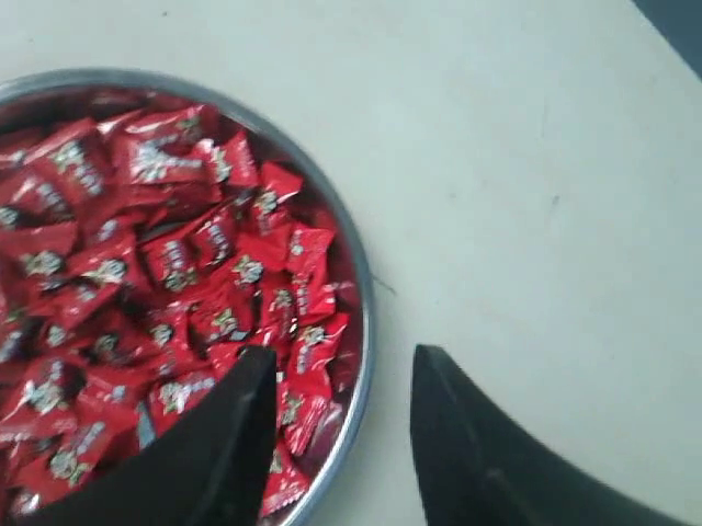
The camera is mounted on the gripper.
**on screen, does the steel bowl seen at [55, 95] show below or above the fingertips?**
Above.

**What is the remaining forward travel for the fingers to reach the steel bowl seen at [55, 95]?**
5.6 inches.

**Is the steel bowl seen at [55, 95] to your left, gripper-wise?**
Yep.

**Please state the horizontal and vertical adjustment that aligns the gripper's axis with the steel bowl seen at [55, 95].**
4.9 inches left, then 1.9 inches up.

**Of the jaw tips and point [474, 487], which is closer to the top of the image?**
The jaw tips.

